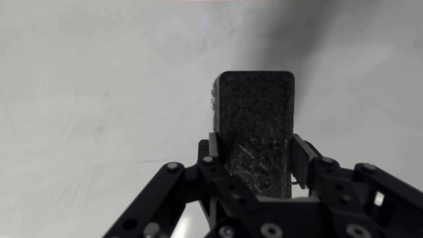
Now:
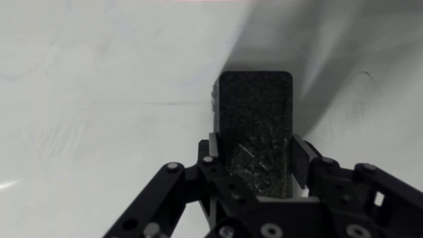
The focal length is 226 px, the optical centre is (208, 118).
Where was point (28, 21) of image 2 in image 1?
[50, 114]
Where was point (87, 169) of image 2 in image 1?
[92, 214]
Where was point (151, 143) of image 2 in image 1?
[137, 190]
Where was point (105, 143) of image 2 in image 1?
[105, 193]
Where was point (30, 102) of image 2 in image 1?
[51, 169]
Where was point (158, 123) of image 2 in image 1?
[142, 175]
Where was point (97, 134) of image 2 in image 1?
[99, 187]
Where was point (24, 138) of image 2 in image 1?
[47, 195]
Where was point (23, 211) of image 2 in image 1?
out of view
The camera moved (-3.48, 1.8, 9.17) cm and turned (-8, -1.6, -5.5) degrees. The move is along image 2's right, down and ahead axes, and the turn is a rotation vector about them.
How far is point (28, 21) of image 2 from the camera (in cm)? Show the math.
In image 1: (50, 114)
Lens distortion: small
Corrected for the turn = (50, 114) rotated by (8, 1.6, 5.5) degrees = (59, 68)
Disparity in y = 68 - 21 = 47 px
Pixels from centre = 68 - 118 = -50 px
Depth = (focal length * move down - pixels from centre * move ahead) / disparity = (226 * 1.8 - (-50) * 9.17) / 47 = (406.8 - (-458.5)) / 47 = 865.3 / 47 = 18.4 cm
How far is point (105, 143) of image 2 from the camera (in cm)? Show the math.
In image 1: (105, 193)
Lens distortion: small
Corrected for the turn = (105, 193) rotated by (8, 1.6, 5.5) degrees = (111, 149)
Disparity in x = 111 - 105 = 6 px, too small to triangulate
Depth ~ 18.8 cm
